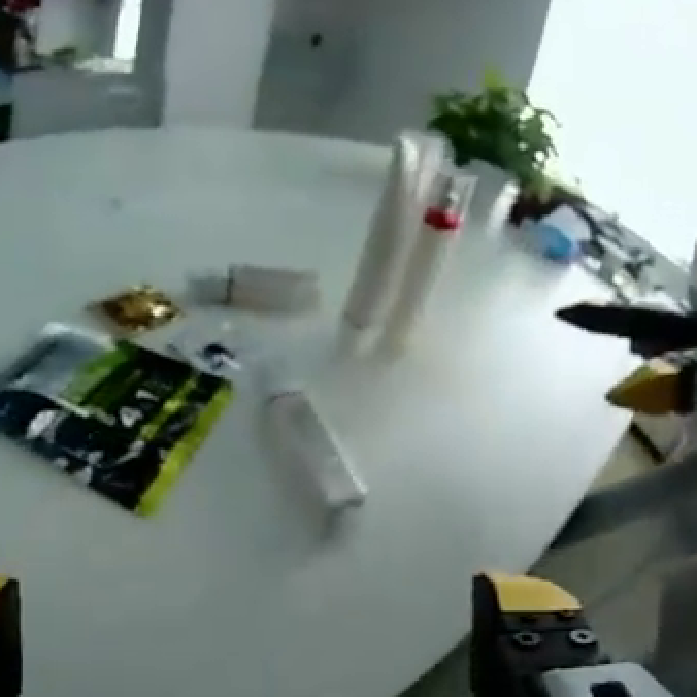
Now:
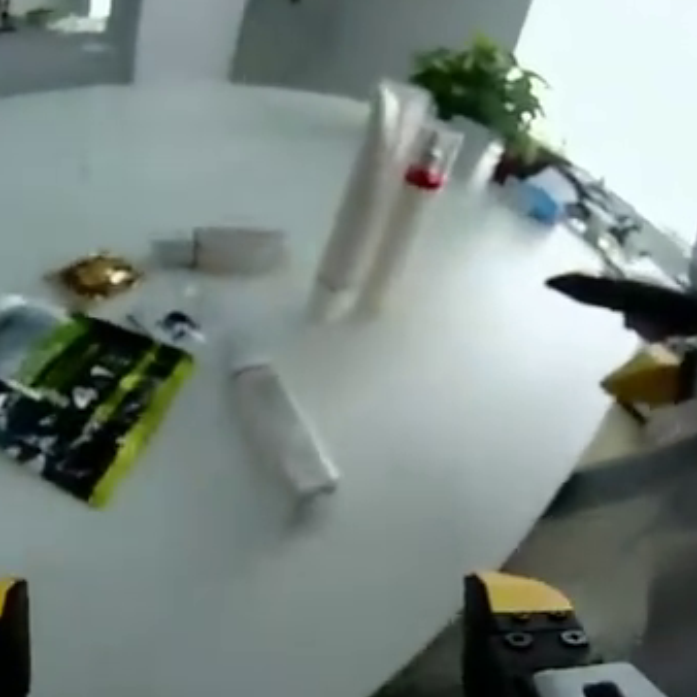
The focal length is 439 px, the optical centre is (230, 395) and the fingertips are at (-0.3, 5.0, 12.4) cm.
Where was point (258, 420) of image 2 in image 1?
[292, 440]
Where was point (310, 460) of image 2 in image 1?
[339, 476]
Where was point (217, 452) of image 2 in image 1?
[254, 470]
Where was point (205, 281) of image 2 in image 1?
[239, 317]
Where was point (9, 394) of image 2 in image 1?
[57, 411]
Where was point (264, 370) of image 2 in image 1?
[298, 395]
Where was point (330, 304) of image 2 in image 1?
[357, 339]
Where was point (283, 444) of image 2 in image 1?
[314, 461]
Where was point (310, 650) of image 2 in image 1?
[338, 654]
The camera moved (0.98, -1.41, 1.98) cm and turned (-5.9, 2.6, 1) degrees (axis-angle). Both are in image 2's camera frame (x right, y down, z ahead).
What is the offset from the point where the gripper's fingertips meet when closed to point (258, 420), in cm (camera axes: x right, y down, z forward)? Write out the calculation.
Match in image 1: (292, 440)
Lens distortion: small
With the camera's turn undone = (292, 440) rotated by (5.9, -2.6, -1) degrees = (272, 394)
Disparity in y = 394 − 420 = -26 px
Pixels from centre = 394 − 395 = -1 px
Depth = (focal length × move down − pixels from centre × move ahead) / disparity = (439 × (-1.41) − (-1) × 1.98) / (-26) = (-618.99 − (-1.98)) / (-26) = -617.01 / (-26) = 23.7 cm
Right of the camera = (x − centre x) × depth / focal length = (258 − 230) × 23.7 / 439 = 1.5 cm
Down from the camera = (y − centre y) × depth / focal length = (420 − 395) × 23.7 / 439 = 1.3 cm
From the fingertips = (right, down, depth) − fingertips = (1.5, 1.3, 23.7) − (-0.3, 5.0, 12.4) = (1.8, -3.7, 11.3) cm
Between the fingers? no
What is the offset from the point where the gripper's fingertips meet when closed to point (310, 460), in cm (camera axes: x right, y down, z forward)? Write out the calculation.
Match in image 1: (339, 476)
Lens distortion: small
With the camera's turn undone = (339, 476) rotated by (5.9, -2.6, -1) degrees = (318, 428)
Disparity in y = 428 − 460 = -32 px
Pixels from centre = 428 − 395 = 33 px
Depth = (focal length × move down − pixels from centre × move ahead) / disparity = (439 × (-1.41) − 33 × 1.98) / (-32) = (-618.99 − 65.34) / (-32) = -684.33 / (-32) = 21.4 cm
Right of the camera = (x − centre x) × depth / focal length = (310 − 230) × 21.4 / 439 = 3.9 cm
Down from the camera = (y − centre y) × depth / focal length = (460 − 395) × 21.4 / 439 = 3.2 cm
From the fingertips = (right, down, depth) − fingertips = (3.9, 3.2, 21.4) − (-0.3, 5.0, 12.4) = (4.2, -1.8, 9.0) cm
Between the fingers? no
